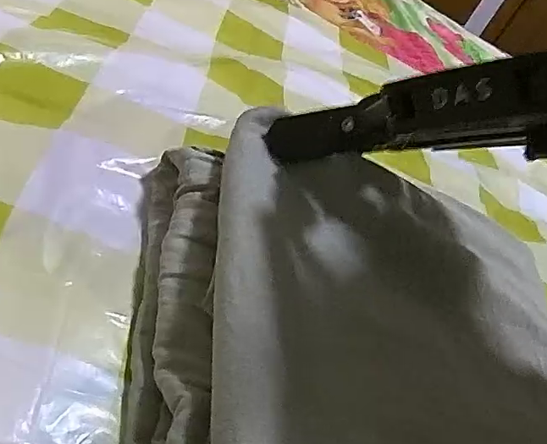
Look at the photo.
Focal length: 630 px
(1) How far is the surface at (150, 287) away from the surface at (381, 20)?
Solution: Approximately 654mm.
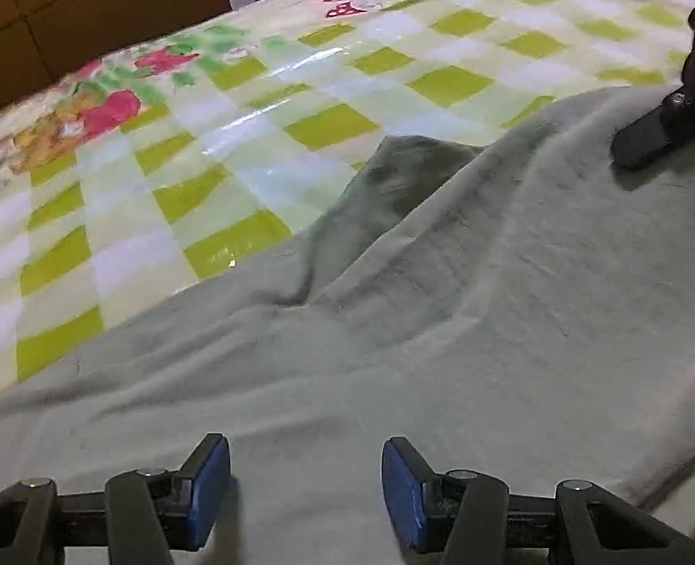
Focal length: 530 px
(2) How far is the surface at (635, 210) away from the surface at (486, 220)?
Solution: Approximately 63mm.
